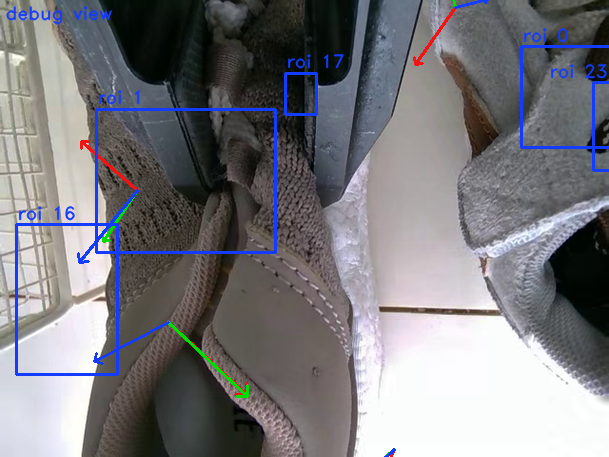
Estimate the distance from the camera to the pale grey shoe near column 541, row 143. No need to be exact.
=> 7 centimetres
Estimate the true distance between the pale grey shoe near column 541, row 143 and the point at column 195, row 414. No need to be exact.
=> 9 centimetres
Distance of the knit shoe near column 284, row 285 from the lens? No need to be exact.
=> 7 centimetres
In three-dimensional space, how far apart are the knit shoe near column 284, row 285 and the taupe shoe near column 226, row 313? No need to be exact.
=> 1 centimetre
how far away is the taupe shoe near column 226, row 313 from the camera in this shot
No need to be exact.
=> 6 centimetres
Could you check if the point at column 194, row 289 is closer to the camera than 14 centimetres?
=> yes
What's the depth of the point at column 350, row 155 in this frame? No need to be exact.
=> 7 centimetres
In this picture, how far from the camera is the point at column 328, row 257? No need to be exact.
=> 7 centimetres
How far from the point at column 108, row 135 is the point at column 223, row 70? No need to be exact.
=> 5 centimetres
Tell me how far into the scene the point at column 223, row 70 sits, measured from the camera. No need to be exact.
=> 7 centimetres
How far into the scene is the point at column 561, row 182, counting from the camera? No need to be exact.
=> 7 centimetres
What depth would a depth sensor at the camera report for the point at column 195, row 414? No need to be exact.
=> 7 centimetres
